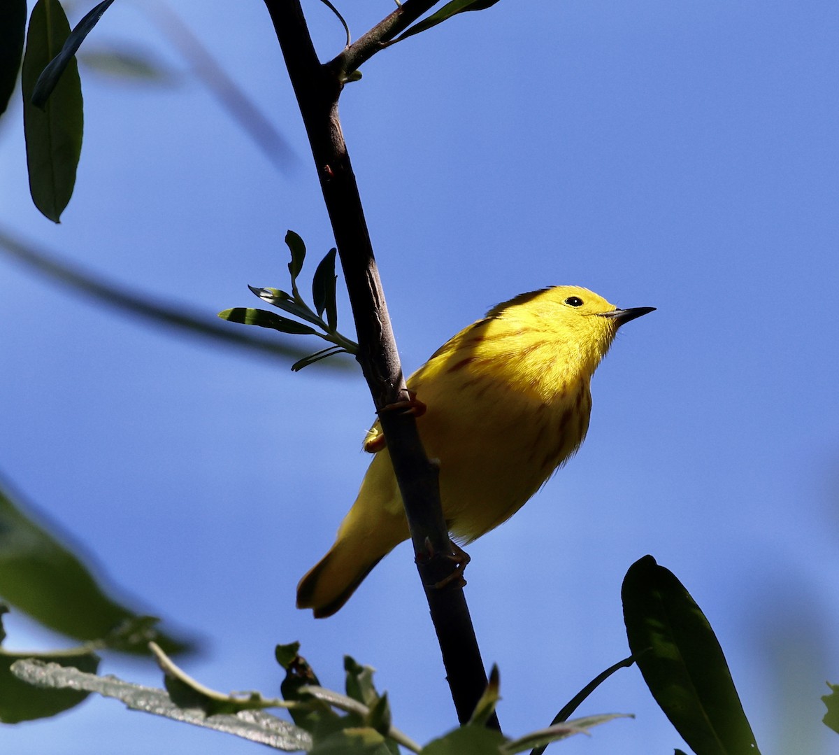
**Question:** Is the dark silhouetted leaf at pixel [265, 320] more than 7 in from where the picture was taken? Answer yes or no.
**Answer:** yes

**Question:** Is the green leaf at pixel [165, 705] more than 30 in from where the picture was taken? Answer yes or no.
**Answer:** no

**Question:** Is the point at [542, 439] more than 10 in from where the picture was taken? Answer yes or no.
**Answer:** yes

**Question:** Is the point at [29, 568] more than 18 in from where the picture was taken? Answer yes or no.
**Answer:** no

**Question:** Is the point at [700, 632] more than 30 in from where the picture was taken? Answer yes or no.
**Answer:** no

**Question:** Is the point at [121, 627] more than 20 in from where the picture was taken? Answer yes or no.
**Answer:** no

